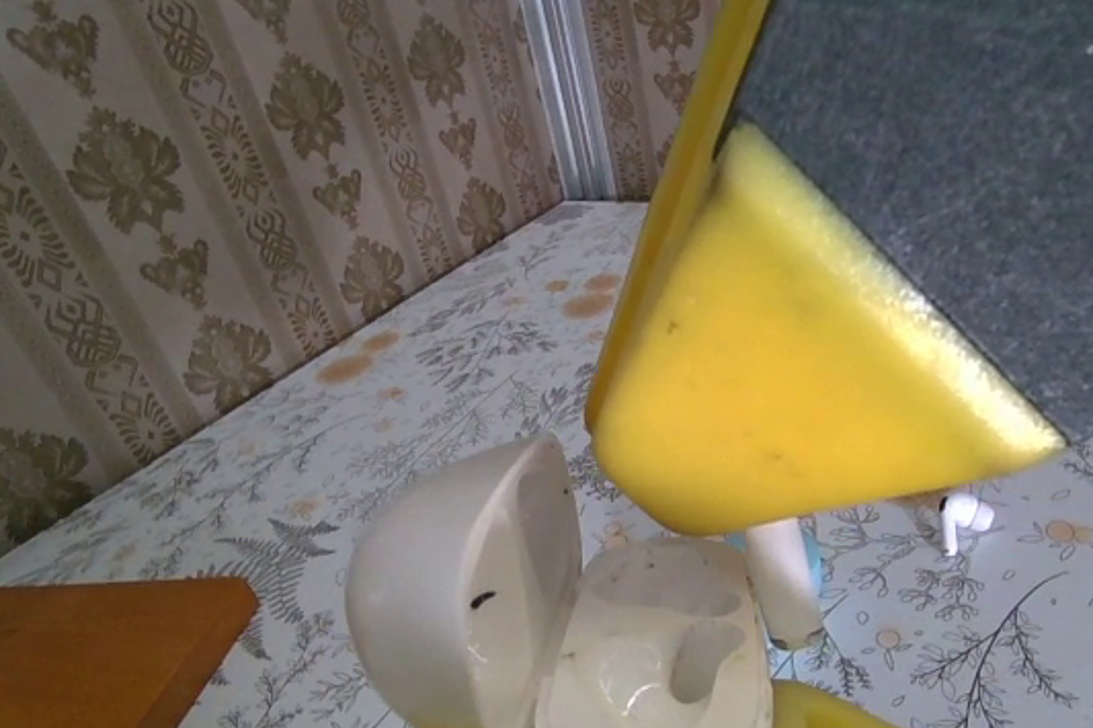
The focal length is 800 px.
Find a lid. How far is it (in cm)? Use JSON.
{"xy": [464, 573], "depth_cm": 6.1}
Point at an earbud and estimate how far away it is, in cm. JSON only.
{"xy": [960, 509], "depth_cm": 33.3}
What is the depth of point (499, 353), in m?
0.554
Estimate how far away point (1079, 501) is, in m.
0.343
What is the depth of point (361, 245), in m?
0.640
